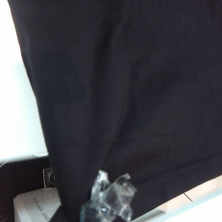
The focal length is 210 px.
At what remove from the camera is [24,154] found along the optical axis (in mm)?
192

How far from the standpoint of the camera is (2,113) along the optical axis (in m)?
0.180

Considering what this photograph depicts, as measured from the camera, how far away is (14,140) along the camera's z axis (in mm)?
187

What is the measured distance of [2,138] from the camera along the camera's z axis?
181 mm

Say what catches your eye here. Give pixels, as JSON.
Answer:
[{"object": "black cloth", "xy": [134, 92]}]

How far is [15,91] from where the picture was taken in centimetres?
18.5
